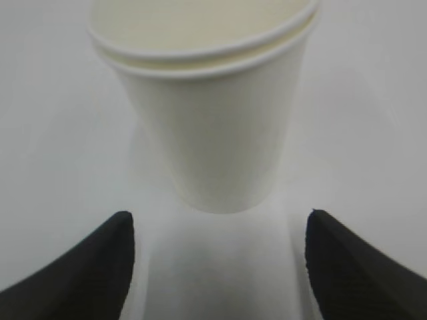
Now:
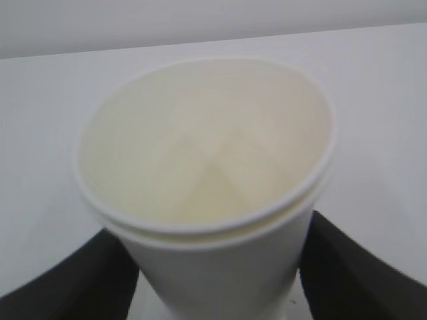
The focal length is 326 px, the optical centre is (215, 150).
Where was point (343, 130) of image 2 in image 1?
[328, 48]
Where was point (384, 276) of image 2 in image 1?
on the gripper
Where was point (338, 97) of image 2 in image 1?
[326, 21]
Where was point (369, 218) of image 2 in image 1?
[342, 114]
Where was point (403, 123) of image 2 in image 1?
[383, 42]
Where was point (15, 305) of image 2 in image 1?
on the gripper
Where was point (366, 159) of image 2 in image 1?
[346, 70]
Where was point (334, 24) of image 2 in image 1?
out of view
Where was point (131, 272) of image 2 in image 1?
on the gripper
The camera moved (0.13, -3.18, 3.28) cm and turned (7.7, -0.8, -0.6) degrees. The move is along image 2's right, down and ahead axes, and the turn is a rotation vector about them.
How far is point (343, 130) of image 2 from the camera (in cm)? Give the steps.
Match in image 1: (328, 48)
Lens distortion: small
With the camera's turn undone = (328, 48) rotated by (-7.7, 0.8, 0.6) degrees = (330, 95)
Shift in y = 95 − 130 = -35 px
Pixels from centre = 95 − 150 = -55 px
Depth = (focal length × move down − pixels from centre × move ahead) / shift = (326 × (-3.18) − (-55) × 3.28) / (-35) = (-1036.68 − (-180.4)) / (-35) = -856.28 / (-35) = 24.5 cm
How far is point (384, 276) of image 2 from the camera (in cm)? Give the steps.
Match in image 1: it moves with the camera, so can't triangulate
Estimated depth ≈ 7.5 cm
